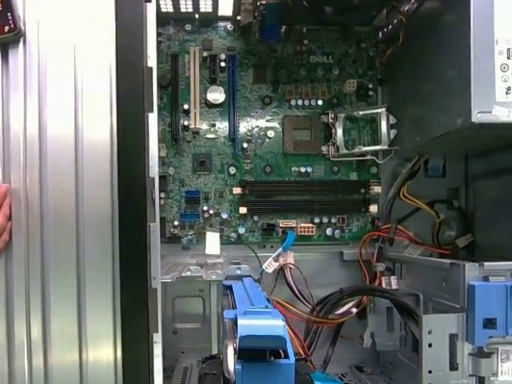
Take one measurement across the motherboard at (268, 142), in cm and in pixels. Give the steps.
Real span ≈ 22.6 cm
Edges: (268, 30), (268, 241)
Span in pixels = 241 − 30 = 211 px
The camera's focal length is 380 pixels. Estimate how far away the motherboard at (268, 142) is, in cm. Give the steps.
Depth = focal length × real span / span in pixels = 380 × 22.6 / 211 = 40.7 cm
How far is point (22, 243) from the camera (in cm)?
42.2
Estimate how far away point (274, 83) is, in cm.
41.2
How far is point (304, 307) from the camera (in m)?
0.421
